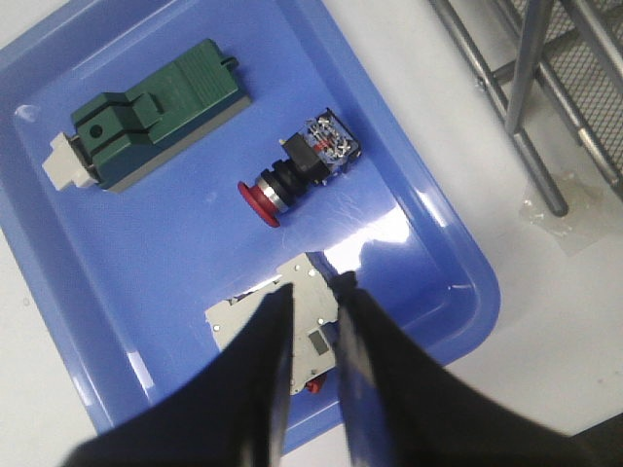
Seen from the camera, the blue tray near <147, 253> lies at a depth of 13 in.
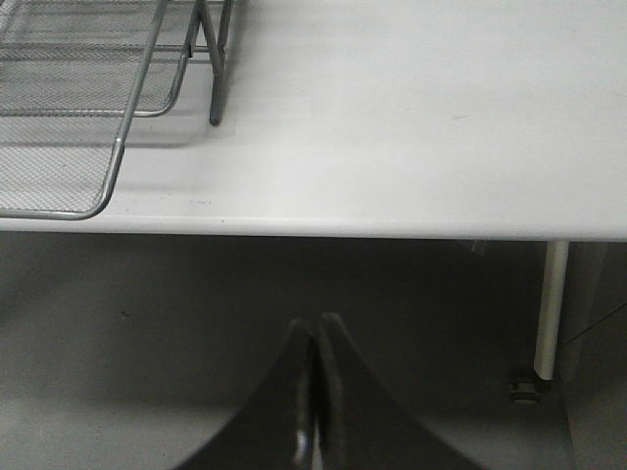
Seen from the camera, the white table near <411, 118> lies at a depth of 19 in.
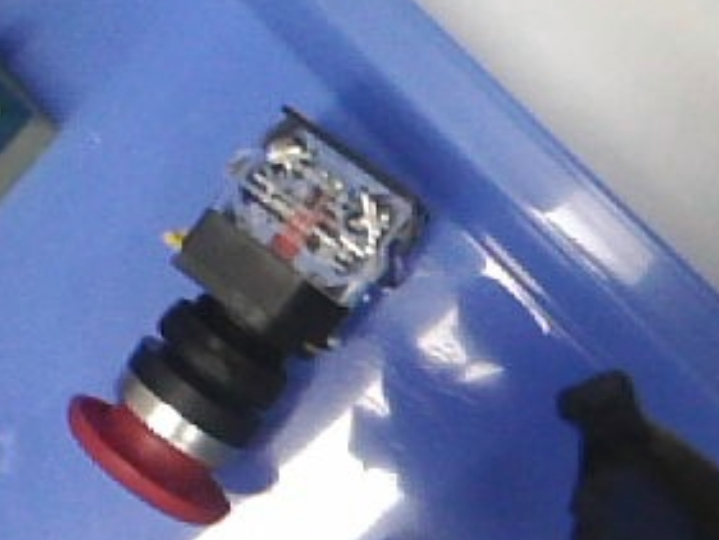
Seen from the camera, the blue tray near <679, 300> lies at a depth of 9 in.
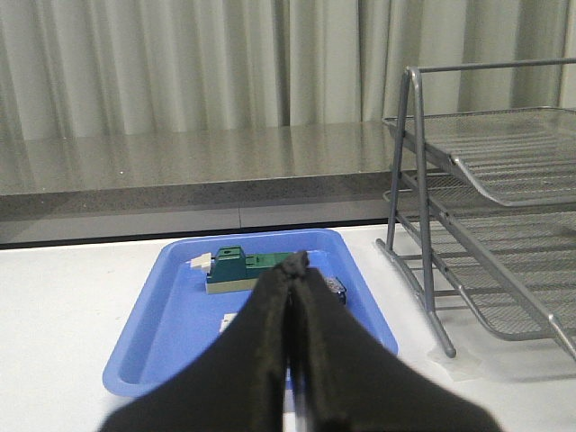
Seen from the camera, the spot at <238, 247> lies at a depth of 23 in.
